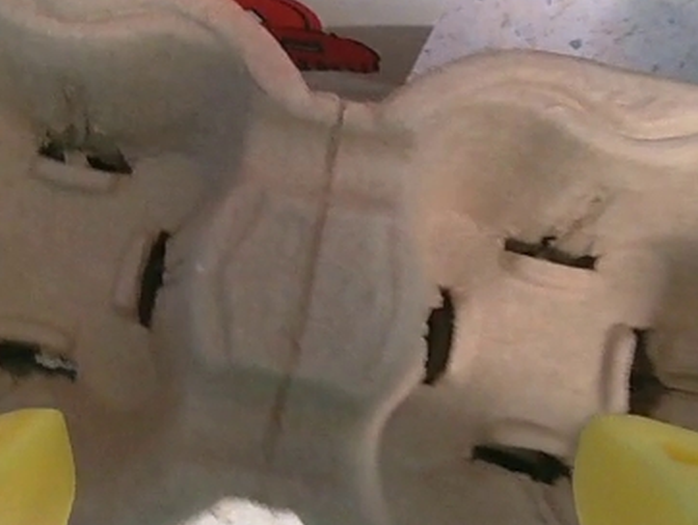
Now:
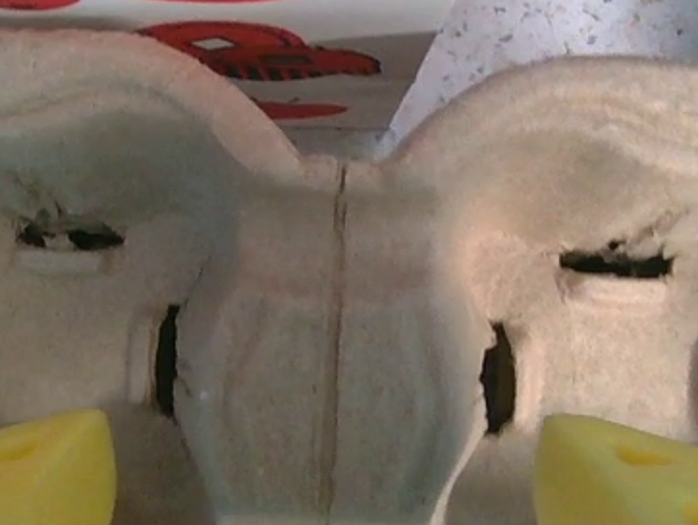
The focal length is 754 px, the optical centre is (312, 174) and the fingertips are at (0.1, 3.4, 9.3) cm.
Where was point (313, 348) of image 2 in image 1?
[298, 238]
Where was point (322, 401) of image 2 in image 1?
[299, 281]
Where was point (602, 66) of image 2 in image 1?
[557, 60]
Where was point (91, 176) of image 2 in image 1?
[126, 94]
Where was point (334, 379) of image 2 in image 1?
[312, 265]
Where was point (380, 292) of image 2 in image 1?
[359, 205]
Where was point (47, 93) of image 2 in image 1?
[111, 8]
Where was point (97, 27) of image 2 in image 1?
out of view
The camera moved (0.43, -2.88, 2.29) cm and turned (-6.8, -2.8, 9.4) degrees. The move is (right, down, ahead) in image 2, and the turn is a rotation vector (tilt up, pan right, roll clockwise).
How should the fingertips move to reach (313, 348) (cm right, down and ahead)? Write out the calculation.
In image 1: (298, 238)
Lens distortion: small
With the camera's turn undone = (298, 238) rotated by (6.8, 2.8, -9.4) degrees = (338, 147)
Shift in y = 147 - 348 = -201 px
Pixels from centre = 147 - 174 = -27 px
Depth = (focal length · move down - pixels from centre · move ahead) / shift = (754 · (-2.88) - (-27) · 2.29) / (-201) = (-2171.52 - (-61.83)) / (-201) = -2109.69 / (-201) = 10.5 cm
Right of the camera = (x - centre x) · depth / focal length = (313 - 312) · 10.5 / 754 = 0.0 cm
Down from the camera = (y - centre y) · depth / focal length = (348 - 174) · 10.5 / 754 = 2.4 cm
From the fingertips = (right, down, depth) - fingertips = (0.0, 2.4, 10.5) - (0.1, 3.4, 9.3) = (-0.1, -1.0, 1.2) cm
Would the fingertips close on that exact spot? no
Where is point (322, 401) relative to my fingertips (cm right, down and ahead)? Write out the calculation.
In image 1: (299, 281)
Lens distortion: small
With the camera's turn undone = (299, 281) rotated by (6.8, 2.8, -9.4) degrees = (346, 189)
Shift in y = 189 - 401 = -212 px
Pixels from centre = 189 - 174 = 15 px
Depth = (focal length · move down - pixels from centre · move ahead) / shift = (754 · (-2.88) - 15 · 2.29) / (-212) = (-2171.52 - 34.35) / (-212) = -2205.87 / (-212) = 10.4 cm
Right of the camera = (x - centre x) · depth / focal length = (322 - 312) · 10.4 / 754 = 0.1 cm
Down from the camera = (y - centre y) · depth / focal length = (401 - 174) · 10.4 / 754 = 3.1 cm
From the fingertips = (right, down, depth) - fingertips = (0.1, 3.1, 10.4) - (0.1, 3.4, 9.3) = (0.0, -0.3, 1.1) cm
Would the fingertips close on that exact spot? maybe
